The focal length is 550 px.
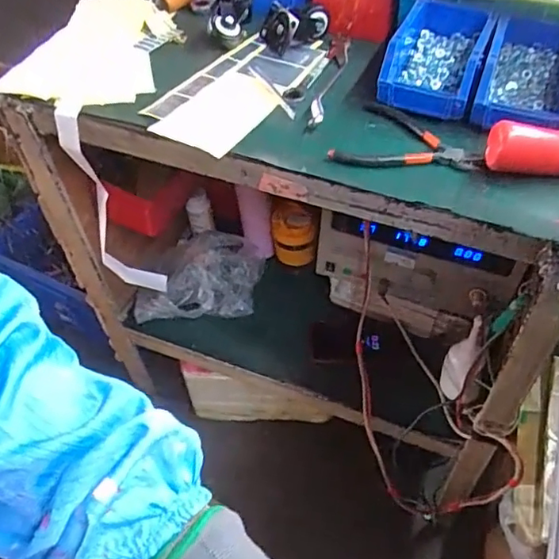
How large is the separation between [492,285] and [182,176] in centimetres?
57.2

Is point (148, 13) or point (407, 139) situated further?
point (148, 13)

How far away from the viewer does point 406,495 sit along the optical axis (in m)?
1.009

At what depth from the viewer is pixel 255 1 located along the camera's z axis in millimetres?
745

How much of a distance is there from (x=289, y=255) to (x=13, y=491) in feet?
2.501

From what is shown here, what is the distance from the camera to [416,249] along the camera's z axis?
853 mm

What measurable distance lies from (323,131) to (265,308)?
1.491ft

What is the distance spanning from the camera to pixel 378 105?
627 mm

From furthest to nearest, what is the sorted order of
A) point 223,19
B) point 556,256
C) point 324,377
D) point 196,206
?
point 196,206
point 324,377
point 223,19
point 556,256

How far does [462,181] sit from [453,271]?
1.138 ft

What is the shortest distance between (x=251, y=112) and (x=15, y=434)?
478 millimetres

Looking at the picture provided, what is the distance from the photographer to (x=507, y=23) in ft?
1.970

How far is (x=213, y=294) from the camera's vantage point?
1.015 m

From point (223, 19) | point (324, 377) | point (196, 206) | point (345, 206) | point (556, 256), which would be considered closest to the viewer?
point (556, 256)

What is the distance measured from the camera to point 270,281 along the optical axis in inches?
40.55

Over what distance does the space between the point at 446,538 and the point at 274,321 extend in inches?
20.85

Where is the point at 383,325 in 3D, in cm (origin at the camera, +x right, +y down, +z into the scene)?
(18.3, 8.0, 95.8)

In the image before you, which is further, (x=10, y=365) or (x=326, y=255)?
(x=326, y=255)

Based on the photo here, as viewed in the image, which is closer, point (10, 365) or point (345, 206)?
point (10, 365)

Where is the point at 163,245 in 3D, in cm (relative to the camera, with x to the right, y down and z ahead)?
(-23.3, -7.0, 111.7)

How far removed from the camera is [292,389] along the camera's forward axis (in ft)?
2.984

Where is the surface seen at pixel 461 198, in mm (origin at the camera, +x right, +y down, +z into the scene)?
(174, -78, 516)

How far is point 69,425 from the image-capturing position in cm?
30.9
